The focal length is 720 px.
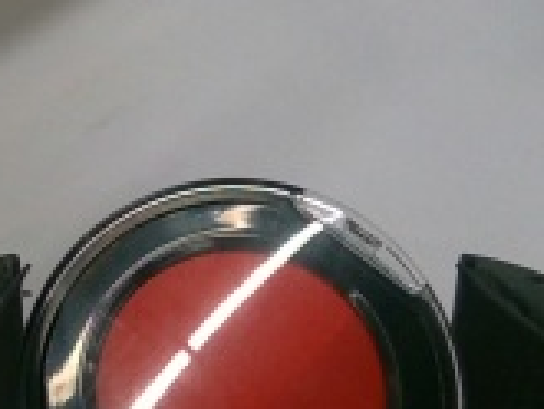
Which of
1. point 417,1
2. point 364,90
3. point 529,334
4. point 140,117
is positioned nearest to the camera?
point 529,334

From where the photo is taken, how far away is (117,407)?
80mm

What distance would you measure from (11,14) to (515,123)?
17.5cm

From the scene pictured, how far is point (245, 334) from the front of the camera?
0.281 feet

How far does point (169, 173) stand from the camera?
0.217 m

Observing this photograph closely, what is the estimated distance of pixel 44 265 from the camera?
19.1cm

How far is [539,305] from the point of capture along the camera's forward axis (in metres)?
0.082

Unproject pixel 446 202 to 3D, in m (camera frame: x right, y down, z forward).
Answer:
(0.052, 0.000, 0.228)

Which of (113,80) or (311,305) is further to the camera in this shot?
(113,80)

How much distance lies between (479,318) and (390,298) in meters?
0.011

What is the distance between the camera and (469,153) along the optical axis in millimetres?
242

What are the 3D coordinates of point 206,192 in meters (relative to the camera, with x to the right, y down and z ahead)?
(-0.009, -0.001, 0.094)

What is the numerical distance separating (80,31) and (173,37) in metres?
0.032

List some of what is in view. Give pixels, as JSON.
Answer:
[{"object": "clear case", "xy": [242, 400]}]

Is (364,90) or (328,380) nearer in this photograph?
(328,380)

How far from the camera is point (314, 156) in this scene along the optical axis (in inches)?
9.06

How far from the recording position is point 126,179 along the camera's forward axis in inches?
8.37

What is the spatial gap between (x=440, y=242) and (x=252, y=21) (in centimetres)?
10.4
